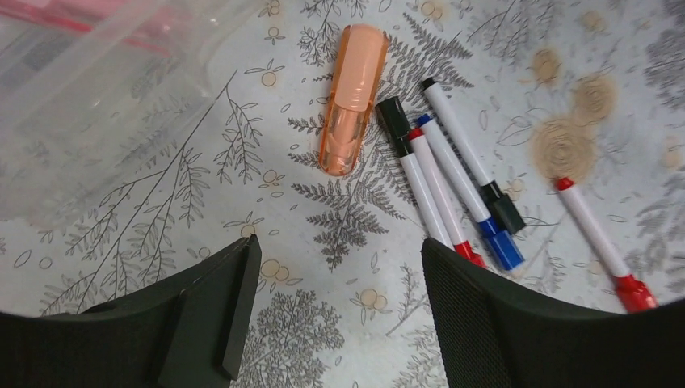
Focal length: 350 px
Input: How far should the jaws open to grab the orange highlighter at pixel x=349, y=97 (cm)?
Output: In reality, the orange highlighter at pixel x=349, y=97 is 2.5 cm wide.
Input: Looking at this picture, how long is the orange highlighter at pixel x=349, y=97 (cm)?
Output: The true length of the orange highlighter at pixel x=349, y=97, not its pixel size, is 8.5 cm.
